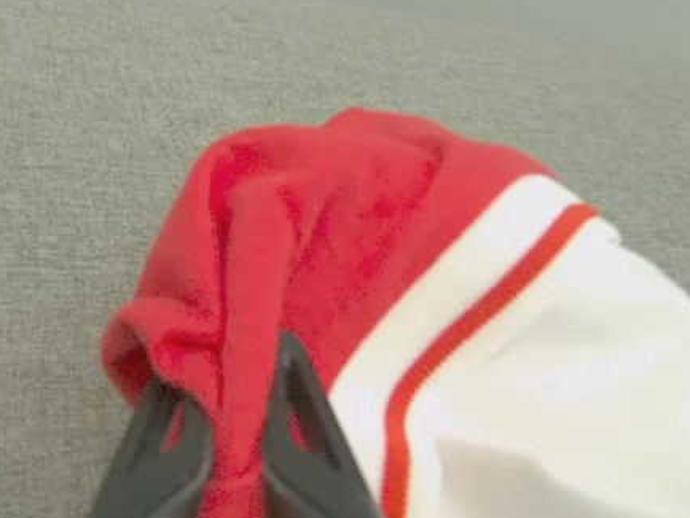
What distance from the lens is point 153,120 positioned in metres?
0.217

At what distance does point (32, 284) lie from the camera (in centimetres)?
16.2

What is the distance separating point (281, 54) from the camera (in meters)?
0.271

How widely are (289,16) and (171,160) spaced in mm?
113

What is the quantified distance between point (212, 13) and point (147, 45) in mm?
41

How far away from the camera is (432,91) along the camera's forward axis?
0.290 meters

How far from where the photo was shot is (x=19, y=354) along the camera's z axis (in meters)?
0.149

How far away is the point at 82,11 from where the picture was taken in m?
0.249

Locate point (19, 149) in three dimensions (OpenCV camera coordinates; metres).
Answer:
(-0.082, -0.028, 0.189)

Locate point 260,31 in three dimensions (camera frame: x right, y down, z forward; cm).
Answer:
(-3.0, -8.1, 28.1)

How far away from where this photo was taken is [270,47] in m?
0.274

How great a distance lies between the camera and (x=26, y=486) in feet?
0.433

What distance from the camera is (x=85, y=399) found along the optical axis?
149mm

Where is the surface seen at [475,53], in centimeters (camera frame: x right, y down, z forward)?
(5.1, -8.2, 33.3)

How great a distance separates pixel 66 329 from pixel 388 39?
19.8 centimetres

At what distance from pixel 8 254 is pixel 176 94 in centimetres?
8.4
